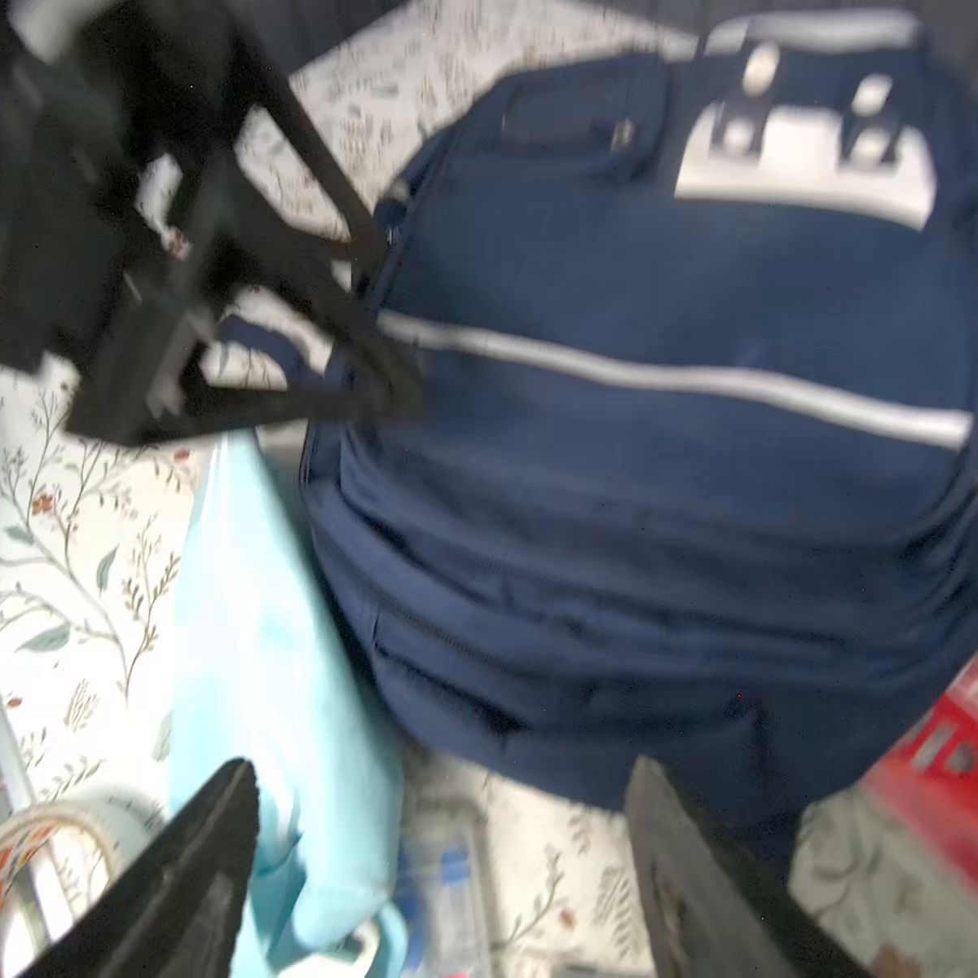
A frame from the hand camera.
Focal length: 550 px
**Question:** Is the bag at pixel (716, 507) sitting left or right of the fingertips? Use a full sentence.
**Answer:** From the hand's current position, the bag at pixel (716, 507) is to the right.

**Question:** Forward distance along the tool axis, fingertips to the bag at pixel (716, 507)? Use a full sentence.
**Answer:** Counting only the direction the gripper points, the bag at pixel (716, 507) is ahead of the jaw tips by 10.2 centimetres.

